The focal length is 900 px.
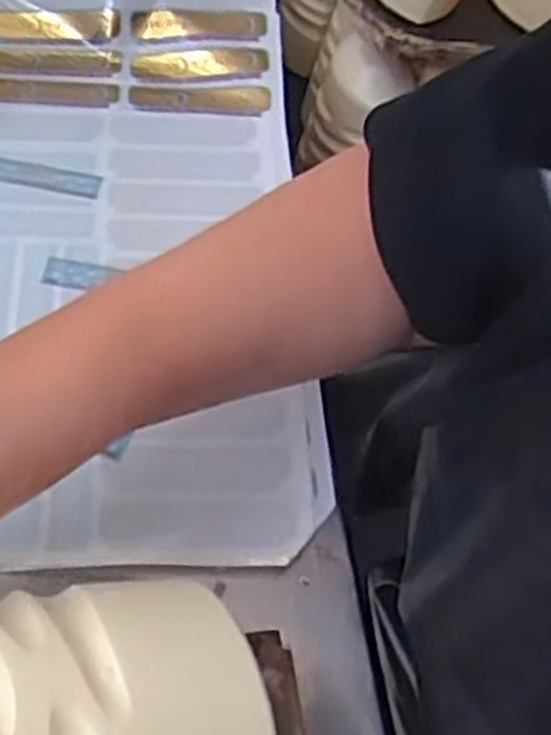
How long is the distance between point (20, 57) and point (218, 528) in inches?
13.64

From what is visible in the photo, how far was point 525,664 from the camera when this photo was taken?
0.30 m

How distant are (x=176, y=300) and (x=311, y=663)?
0.619 ft

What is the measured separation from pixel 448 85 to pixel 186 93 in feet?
0.82

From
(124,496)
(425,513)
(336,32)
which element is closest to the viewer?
(425,513)

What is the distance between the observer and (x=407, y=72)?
2.282 feet

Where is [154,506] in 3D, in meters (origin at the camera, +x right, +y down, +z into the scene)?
(-0.060, 0.067, 0.446)

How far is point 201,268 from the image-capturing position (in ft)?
1.19

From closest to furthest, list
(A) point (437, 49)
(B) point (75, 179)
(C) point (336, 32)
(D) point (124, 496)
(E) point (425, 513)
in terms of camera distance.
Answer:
(E) point (425, 513)
(D) point (124, 496)
(B) point (75, 179)
(A) point (437, 49)
(C) point (336, 32)

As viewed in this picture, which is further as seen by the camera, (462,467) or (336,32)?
(336,32)

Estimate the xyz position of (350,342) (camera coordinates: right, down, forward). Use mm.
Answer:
(31, -11, 386)

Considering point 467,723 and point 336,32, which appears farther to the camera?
point 336,32

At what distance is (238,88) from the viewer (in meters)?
0.58

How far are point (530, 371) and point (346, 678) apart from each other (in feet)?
0.64

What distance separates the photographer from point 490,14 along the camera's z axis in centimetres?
67.0

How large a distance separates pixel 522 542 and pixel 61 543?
0.22m

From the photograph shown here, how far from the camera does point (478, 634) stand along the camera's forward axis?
0.31m

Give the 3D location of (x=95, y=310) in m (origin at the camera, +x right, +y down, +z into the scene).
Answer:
(-0.069, -0.022, 0.336)

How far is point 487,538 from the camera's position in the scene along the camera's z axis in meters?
0.30

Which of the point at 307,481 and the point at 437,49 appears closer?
the point at 307,481

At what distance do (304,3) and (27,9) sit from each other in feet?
1.36

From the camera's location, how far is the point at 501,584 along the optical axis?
0.30 m

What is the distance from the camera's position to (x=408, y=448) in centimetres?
44.9
